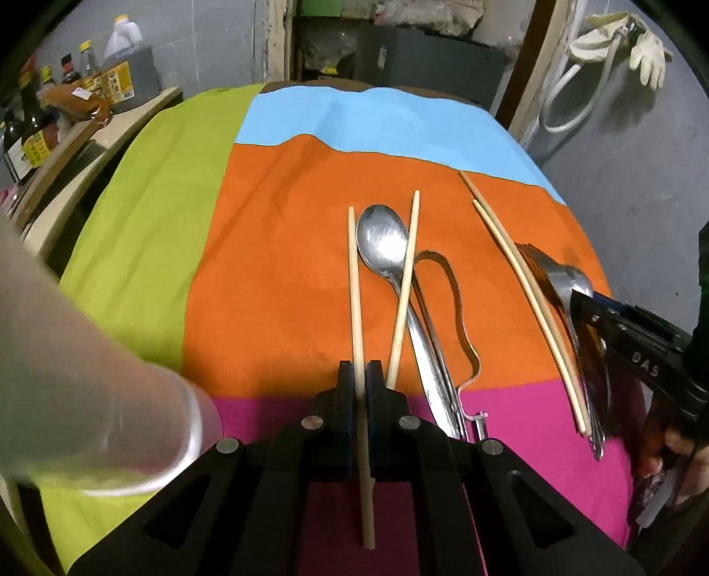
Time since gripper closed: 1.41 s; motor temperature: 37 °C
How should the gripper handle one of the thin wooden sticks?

Grip it gently so it doesn't snap.

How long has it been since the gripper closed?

It has been 1.41 s since the gripper closed.

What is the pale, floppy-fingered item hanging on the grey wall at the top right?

It is a pair of gloves.

For this image, is the steel spoon at (382, 241) less than 30 centimeters away from the camera?

yes

closest to cam between the spot at (458, 314) and pixel (384, 138)? Reply in plain English.

It looks like the spot at (458, 314) is nearer.

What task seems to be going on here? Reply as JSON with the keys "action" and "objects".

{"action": "picking up", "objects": "utensils on a cloth-covered table"}

Using depth, how far is the spot at (458, 314) from the steel spoon at (382, 241)? Reply in plain English.

Close to 6.1 centimeters.

